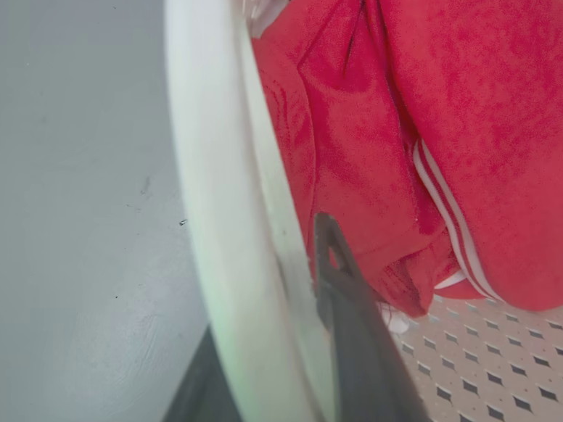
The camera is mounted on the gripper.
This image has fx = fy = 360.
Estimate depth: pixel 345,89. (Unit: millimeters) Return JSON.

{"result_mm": 174}

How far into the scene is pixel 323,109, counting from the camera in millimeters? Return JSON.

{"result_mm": 171}

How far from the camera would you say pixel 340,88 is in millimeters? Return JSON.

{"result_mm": 175}

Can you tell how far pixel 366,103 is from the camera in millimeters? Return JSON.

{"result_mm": 168}

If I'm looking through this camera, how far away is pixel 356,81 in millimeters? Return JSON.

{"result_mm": 174}

